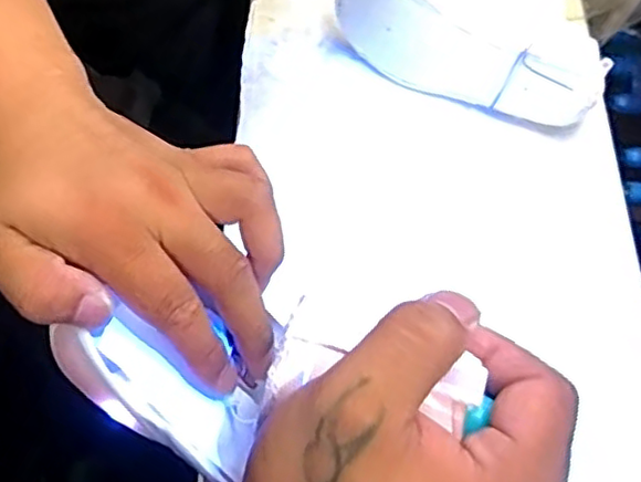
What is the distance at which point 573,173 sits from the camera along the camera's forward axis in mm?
558

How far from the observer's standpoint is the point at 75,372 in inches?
11.48

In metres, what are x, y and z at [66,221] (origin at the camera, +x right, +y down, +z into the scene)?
(-0.102, -0.008, 0.270)

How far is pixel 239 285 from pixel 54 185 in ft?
0.290

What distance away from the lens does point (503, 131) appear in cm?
56.5

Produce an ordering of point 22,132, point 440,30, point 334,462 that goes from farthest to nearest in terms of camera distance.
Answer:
1. point 440,30
2. point 22,132
3. point 334,462

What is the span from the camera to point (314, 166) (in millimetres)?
552

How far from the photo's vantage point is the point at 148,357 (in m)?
0.303

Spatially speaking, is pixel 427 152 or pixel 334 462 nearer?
pixel 334 462

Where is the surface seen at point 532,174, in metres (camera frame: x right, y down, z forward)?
(0.160, -0.053, 0.559)

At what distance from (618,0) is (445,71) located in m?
0.156

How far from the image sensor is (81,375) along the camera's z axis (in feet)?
0.955

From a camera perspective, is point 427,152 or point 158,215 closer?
point 158,215

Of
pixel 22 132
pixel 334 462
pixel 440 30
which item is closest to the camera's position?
pixel 334 462

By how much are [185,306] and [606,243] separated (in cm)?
36.2

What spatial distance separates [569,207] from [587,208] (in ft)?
0.040

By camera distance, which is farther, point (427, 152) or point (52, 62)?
point (427, 152)

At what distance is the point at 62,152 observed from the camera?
0.931ft

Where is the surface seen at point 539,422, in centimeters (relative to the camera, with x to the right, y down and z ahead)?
(6.5, 5.5, 22.6)

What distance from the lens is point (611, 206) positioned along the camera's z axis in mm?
544

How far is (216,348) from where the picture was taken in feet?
0.966

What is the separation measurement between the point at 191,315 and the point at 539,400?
0.133m

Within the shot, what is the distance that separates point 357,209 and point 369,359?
0.340 meters
